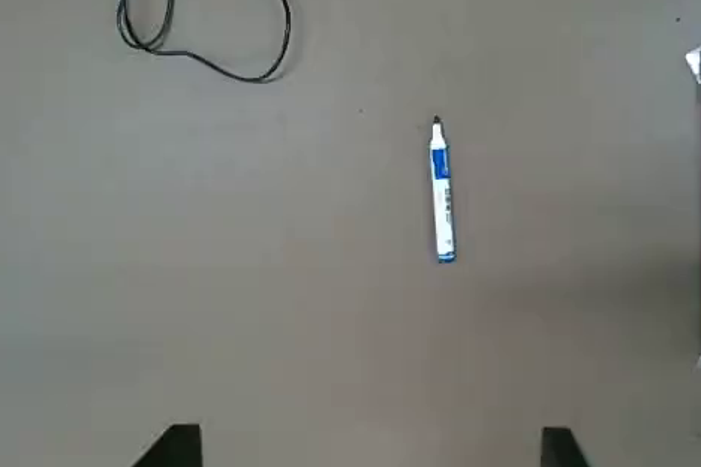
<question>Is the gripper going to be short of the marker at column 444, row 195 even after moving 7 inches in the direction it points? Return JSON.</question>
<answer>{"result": true}</answer>
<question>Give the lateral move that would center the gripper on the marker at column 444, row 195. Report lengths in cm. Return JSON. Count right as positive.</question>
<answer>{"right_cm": 3.8}</answer>
